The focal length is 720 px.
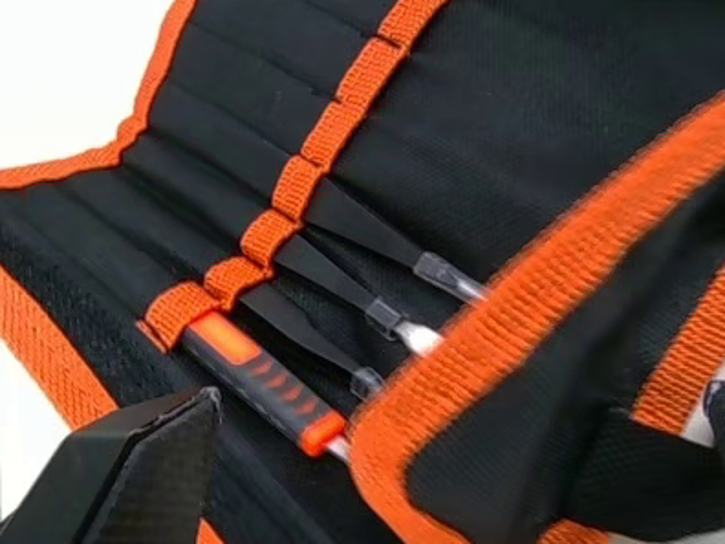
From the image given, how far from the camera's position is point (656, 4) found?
155mm

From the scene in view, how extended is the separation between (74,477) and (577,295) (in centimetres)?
7.8

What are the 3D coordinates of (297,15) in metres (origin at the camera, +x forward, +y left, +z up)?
(0.198, 0.017, 0.067)

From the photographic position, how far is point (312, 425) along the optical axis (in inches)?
5.90

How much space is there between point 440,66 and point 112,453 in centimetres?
12.8

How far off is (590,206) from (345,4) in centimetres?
10.4

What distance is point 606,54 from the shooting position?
156 millimetres

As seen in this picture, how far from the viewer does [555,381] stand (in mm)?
119

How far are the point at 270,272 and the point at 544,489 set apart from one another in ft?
0.274

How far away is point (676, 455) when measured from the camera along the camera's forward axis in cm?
11.7

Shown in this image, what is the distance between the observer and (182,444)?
8.7 centimetres

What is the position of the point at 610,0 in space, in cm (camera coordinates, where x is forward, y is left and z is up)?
(16.0, -5.4, 5.9)

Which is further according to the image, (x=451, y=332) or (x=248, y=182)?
(x=248, y=182)

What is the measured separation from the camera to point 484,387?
0.115 m

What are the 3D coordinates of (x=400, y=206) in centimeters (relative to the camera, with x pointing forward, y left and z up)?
(16.4, -0.9, 1.4)

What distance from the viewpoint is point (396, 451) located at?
11.7cm

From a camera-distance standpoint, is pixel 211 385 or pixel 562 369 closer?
pixel 562 369

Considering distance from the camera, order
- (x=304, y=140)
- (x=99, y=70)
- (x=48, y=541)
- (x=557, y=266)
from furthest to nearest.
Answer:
(x=99, y=70) > (x=304, y=140) > (x=557, y=266) > (x=48, y=541)

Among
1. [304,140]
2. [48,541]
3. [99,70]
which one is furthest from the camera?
[99,70]

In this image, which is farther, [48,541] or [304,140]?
[304,140]

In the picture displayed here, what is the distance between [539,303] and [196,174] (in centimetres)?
11.0

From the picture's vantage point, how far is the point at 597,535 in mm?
125
